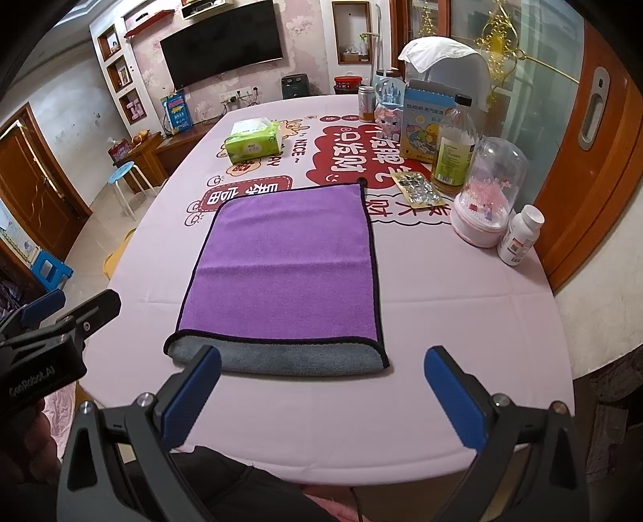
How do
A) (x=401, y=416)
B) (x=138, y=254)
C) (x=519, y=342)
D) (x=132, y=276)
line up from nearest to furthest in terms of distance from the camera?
(x=401, y=416) < (x=519, y=342) < (x=132, y=276) < (x=138, y=254)

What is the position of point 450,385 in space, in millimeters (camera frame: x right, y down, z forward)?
(49, 42, 79)

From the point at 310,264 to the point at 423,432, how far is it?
0.911 feet

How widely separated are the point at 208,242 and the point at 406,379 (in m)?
0.39

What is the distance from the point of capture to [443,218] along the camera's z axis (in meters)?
0.40

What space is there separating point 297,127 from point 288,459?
2.624 feet

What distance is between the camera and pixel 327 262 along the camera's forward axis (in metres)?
0.36

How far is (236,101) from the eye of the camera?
1.82 m

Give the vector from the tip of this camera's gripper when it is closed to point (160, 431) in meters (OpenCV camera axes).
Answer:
(-0.052, 0.012, -0.076)

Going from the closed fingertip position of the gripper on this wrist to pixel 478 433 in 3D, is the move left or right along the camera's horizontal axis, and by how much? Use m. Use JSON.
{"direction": "right", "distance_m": 0.049}

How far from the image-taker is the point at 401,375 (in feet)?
0.88

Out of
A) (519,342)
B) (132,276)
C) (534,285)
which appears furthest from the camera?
(132,276)

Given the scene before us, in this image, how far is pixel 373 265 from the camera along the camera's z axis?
0.35 m

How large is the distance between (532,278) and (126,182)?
3228mm

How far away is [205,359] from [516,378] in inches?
14.22

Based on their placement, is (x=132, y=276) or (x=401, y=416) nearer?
(x=401, y=416)

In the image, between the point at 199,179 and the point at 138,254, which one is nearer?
the point at 138,254

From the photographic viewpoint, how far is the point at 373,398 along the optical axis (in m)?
0.26

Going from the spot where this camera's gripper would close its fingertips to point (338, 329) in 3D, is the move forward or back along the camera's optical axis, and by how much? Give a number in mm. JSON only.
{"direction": "forward", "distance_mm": 175}

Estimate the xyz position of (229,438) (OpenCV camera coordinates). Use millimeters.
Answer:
(-115, 200, 239)

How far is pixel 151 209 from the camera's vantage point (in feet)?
1.71

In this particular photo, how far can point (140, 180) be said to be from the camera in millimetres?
1923

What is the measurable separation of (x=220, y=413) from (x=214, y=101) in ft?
8.59

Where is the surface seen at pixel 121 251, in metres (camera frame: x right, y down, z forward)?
(-0.986, -0.119, 0.901)

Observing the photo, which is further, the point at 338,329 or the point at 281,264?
the point at 281,264

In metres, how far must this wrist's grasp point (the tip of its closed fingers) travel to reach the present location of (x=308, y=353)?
0.17

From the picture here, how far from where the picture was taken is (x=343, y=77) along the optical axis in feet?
4.73
